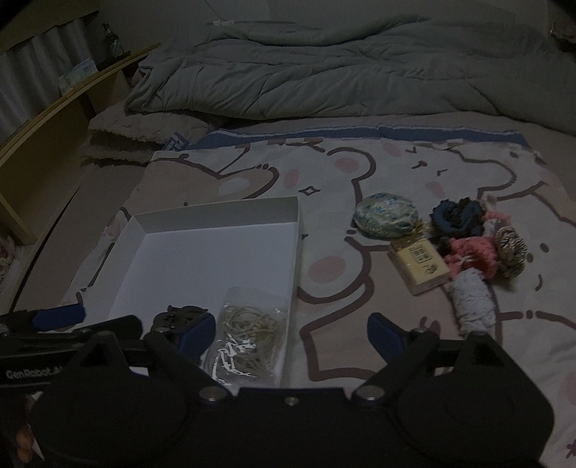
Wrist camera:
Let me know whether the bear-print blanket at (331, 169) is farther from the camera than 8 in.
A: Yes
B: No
A

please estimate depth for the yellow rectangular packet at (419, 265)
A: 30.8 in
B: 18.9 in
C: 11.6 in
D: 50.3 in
C

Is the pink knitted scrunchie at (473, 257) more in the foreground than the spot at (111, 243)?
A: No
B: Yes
B

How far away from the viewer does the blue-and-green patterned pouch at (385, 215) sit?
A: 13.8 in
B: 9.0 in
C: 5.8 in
A

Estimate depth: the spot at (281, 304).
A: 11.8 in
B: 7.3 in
A

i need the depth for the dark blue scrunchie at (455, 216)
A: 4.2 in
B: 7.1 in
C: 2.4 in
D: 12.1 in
D

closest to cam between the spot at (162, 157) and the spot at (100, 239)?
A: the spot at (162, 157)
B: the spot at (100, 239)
B

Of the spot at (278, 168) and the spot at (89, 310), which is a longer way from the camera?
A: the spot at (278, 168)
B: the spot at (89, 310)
A

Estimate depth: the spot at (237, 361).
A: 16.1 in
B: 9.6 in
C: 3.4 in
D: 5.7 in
B

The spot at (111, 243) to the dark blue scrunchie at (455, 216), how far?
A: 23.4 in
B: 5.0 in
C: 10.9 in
A

